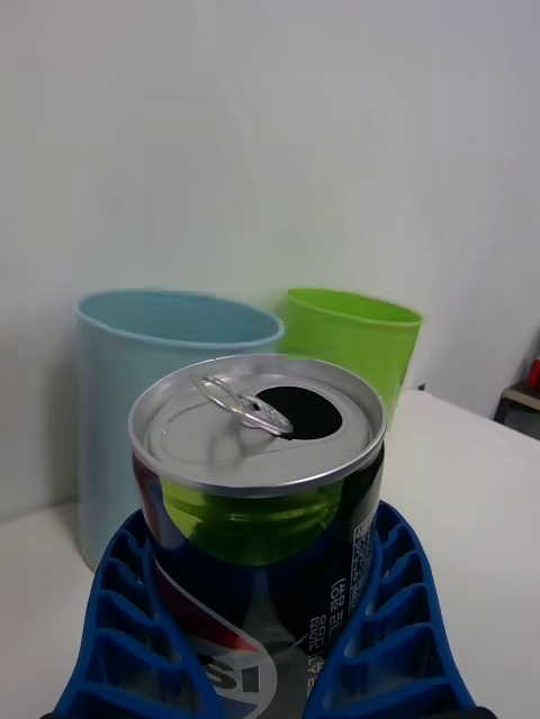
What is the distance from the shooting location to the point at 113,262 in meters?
0.398

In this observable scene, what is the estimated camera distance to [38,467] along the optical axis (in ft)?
1.388

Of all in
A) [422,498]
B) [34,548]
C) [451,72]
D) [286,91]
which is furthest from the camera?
[451,72]

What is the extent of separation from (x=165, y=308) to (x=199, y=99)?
0.629 feet

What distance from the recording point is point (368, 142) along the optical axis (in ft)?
1.838

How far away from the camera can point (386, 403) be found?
0.498m

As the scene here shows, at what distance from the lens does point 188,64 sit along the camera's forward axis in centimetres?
37.8

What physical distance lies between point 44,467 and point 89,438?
126 mm

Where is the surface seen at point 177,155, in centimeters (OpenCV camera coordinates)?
(-8.3, -18.8, 40.1)

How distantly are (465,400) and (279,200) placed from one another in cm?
87.9

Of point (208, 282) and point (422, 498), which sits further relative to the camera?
point (422, 498)

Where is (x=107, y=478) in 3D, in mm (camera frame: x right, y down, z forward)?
(-123, 89, 336)

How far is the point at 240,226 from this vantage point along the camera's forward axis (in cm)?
47.7

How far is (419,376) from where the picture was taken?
0.917 metres

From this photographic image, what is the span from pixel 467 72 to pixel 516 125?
22.0 cm

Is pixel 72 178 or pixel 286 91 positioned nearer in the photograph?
pixel 72 178

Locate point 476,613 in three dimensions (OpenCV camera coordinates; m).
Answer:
(0.187, 0.227, 0.394)

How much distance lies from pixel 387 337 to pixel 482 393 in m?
0.921

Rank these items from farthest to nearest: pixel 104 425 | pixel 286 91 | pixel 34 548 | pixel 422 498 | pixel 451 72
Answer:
1. pixel 451 72
2. pixel 422 498
3. pixel 286 91
4. pixel 34 548
5. pixel 104 425

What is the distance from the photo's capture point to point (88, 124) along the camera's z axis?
344 millimetres

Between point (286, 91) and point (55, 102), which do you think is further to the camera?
point (286, 91)

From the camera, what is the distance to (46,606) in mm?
339

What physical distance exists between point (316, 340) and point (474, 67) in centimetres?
51.6
